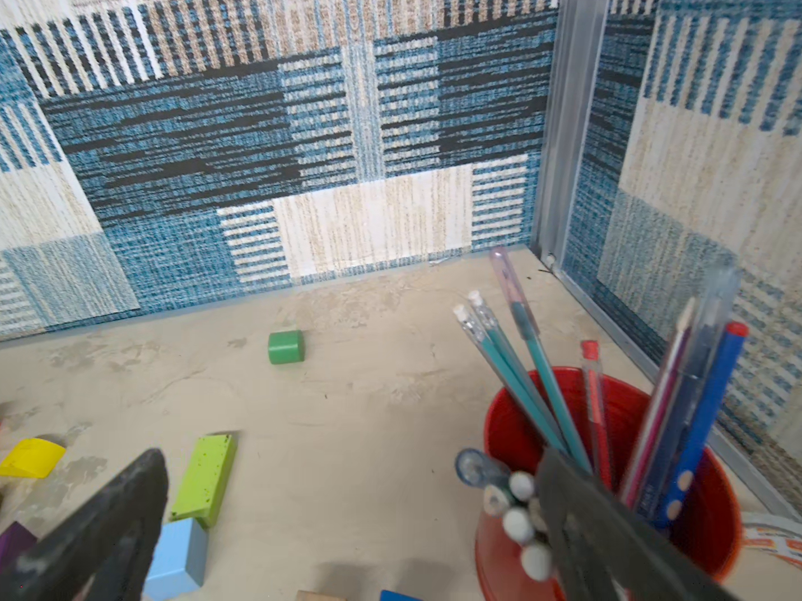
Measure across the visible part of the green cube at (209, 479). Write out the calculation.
True size ~ 3.4 cm
Endpoints: (184, 473), (225, 484)
Apparent size = sqrt((225 - 184)**2 + (484 - 473)**2) = 42 px
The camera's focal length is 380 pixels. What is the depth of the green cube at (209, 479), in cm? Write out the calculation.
Distance from the camera = focal length * true size / apparent size = 380 * 3.4 / 42 = 30.8 cm
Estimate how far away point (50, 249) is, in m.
0.471
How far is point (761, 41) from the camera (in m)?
0.245
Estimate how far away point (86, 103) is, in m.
0.399
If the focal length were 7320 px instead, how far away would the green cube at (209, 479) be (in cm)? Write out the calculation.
Distance from the camera = focal length * true size / apparent size = 7320 * 3.4 / 42 = 592.6 cm
